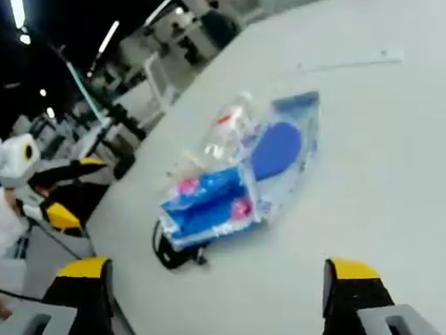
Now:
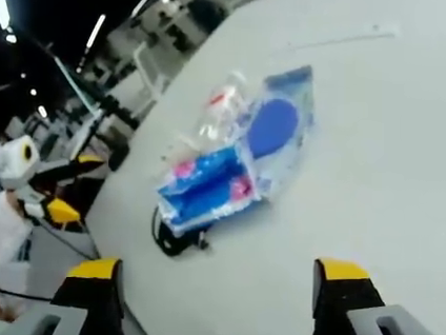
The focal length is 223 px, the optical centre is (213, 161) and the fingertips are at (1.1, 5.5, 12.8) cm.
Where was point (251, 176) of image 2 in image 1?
[252, 198]
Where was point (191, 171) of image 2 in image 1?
[195, 188]
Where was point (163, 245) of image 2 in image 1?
[163, 258]
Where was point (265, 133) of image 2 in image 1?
[269, 156]
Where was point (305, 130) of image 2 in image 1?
[308, 155]
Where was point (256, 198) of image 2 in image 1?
[255, 220]
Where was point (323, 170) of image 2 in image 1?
[323, 195]
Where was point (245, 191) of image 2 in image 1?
[246, 211]
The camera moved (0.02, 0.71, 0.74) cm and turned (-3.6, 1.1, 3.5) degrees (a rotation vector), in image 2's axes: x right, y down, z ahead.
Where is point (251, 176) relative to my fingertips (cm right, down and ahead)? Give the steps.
Match in image 1: (252, 198)
Lens distortion: small
Without the rotation = (252, 198) rotated by (3.6, -1.1, -3.5) degrees = (249, 181)
Shift in y = 181 - 176 = 5 px, too small to triangulate
Estimated depth ≈ 24.1 cm
Right of the camera = (x - centre x) * depth / focal length = (251 - 213) * 24.1 / 223 = 4.1 cm
Down from the camera = (y - centre y) * depth / focal length = (176 - 161) * 24.1 / 223 = 1.6 cm
From the fingertips = (right, down, depth) - fingertips = (4.1, 1.6, 24.1) - (1.1, 5.5, 12.8) = (3.0, -3.9, 11.3) cm
If I closed now, would that point be between the fingertips? no
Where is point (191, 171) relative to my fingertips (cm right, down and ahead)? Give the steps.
Match in image 1: (195, 188)
Lens distortion: small
Without the rotation = (195, 188) rotated by (3.6, -1.1, -3.5) degrees = (192, 175)
Shift in y = 175 - 171 = 4 px, too small to triangulate
Estimated depth ≈ 32.8 cm
Right of the camera ≈ -3.1 cm
Down from the camera ≈ 1.4 cm
From the fingertips = (right, down, depth) - fingertips = (-3.1, 1.4, 32.8) - (1.1, 5.5, 12.8) = (-4.2, -4.1, 20.0) cm
If I closed now, would that point be between the fingertips? no
